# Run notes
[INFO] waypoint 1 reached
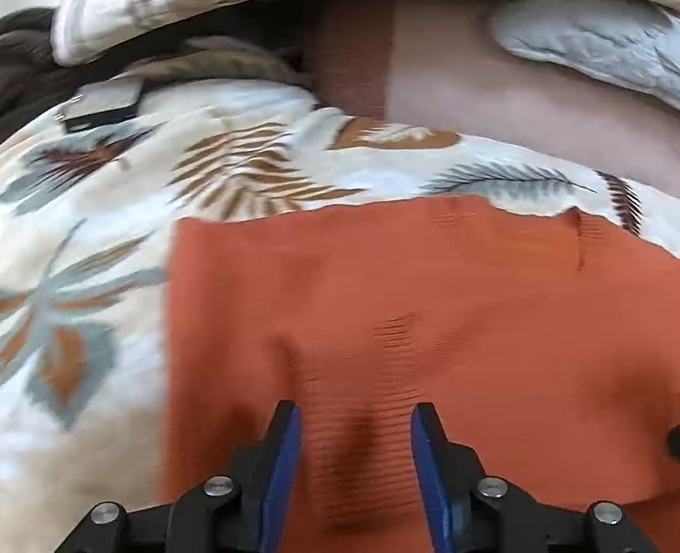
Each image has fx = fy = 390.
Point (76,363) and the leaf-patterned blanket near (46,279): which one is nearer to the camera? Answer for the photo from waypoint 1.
Point (76,363)

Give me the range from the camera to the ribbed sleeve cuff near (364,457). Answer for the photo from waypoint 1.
Roughly 0.141 meters

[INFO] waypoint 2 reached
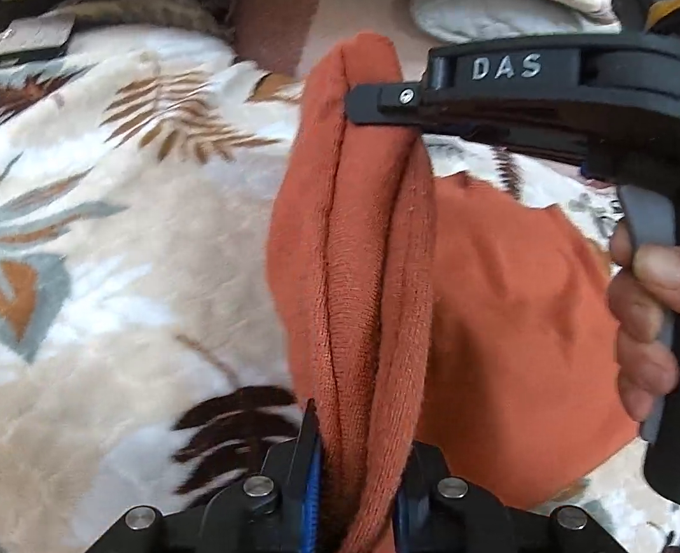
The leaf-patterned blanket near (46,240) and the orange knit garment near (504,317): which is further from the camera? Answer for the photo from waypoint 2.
The orange knit garment

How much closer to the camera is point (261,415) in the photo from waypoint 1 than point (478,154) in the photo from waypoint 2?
0.331 meters

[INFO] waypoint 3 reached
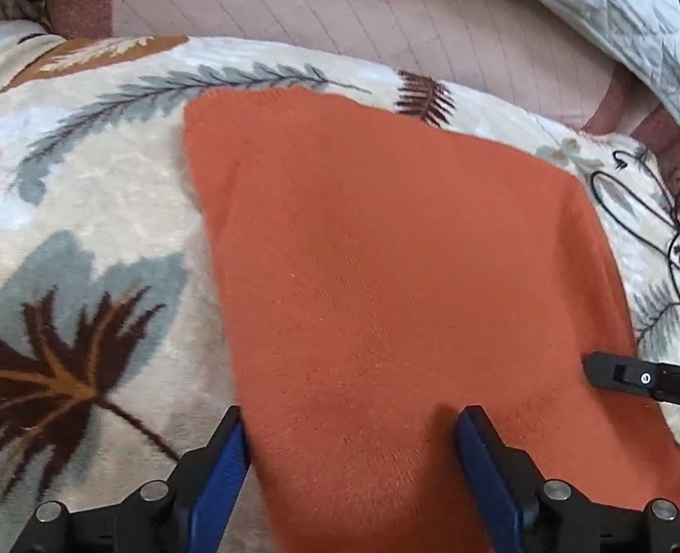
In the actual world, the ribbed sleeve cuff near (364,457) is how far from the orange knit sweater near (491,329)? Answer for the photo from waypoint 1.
Roughly 0.099 meters

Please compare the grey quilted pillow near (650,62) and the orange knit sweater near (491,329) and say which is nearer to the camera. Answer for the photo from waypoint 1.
The orange knit sweater

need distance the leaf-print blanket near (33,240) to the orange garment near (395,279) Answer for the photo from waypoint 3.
Roughly 0.167 meters

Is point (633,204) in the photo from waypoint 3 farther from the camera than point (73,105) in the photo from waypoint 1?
Yes

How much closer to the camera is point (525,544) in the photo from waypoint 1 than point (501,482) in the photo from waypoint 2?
0.137 meters

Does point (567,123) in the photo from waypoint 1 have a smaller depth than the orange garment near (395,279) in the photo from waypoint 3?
No

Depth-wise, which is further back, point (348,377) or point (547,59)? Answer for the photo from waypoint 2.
Point (348,377)

